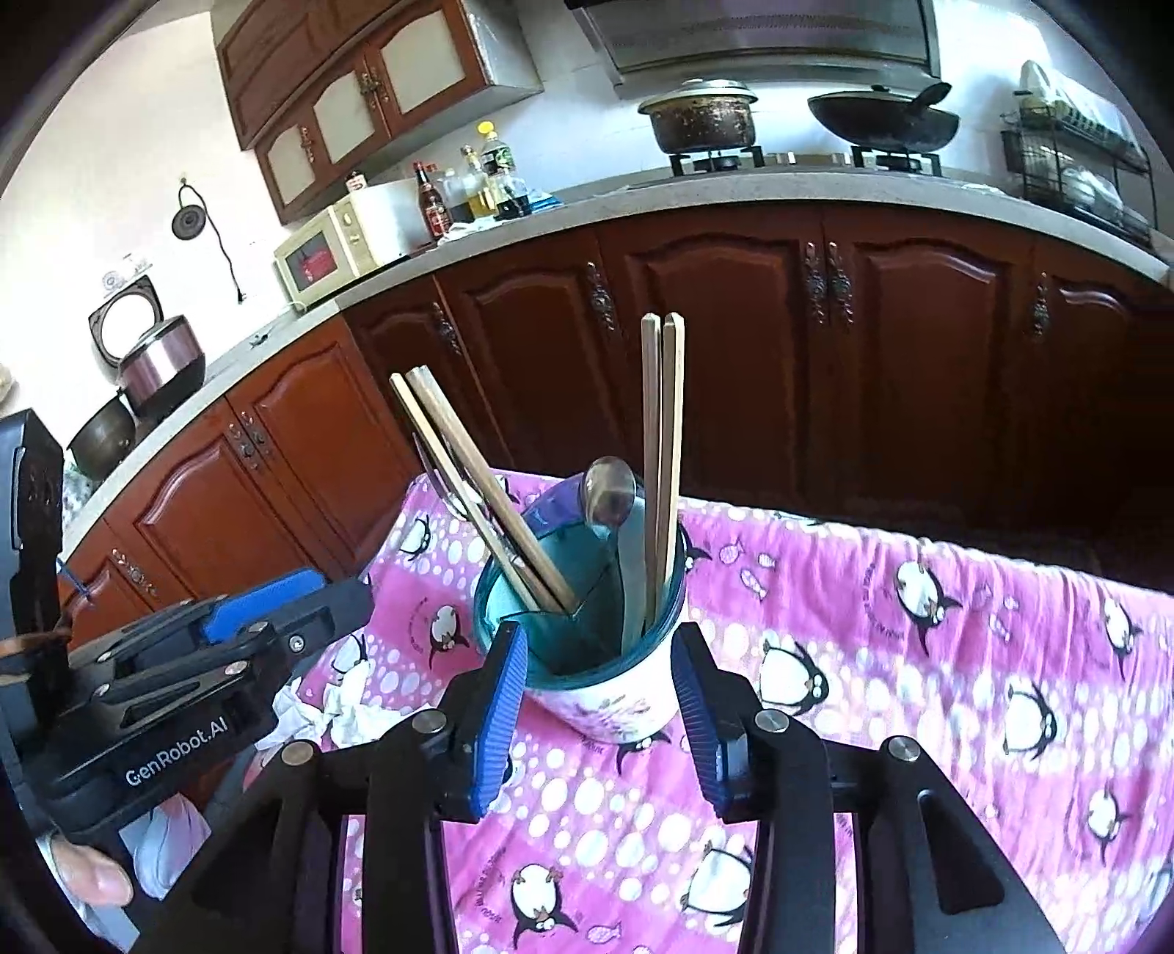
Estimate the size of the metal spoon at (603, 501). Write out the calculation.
Real size ≈ 4.5 cm
Edge pixels: (594, 532), (618, 459)
Size in the image = √((618 − 594)² + (532 − 459)²) = 77 px
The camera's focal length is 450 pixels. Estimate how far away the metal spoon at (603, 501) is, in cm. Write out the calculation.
Distance from the camera = focal length × real size / size in the image = 450 × 4.5 / 77 = 26.3 cm
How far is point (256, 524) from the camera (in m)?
0.912
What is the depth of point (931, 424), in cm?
67.8
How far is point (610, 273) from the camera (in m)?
0.750
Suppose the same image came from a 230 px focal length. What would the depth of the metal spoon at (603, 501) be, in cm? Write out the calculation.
Distance from the camera = focal length × real size / size in the image = 230 × 4.5 / 77 = 13.4 cm
